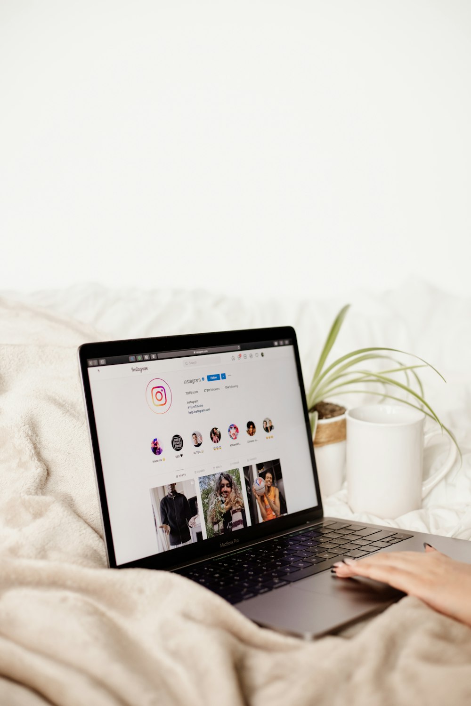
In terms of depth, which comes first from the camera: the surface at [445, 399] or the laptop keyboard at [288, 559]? The laptop keyboard at [288, 559].
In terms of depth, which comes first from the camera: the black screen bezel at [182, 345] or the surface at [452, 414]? The black screen bezel at [182, 345].
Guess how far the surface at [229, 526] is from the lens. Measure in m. It's about 0.719 m away.
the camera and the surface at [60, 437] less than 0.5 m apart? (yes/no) no
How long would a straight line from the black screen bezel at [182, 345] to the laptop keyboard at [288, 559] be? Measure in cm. Around 21.3 cm.
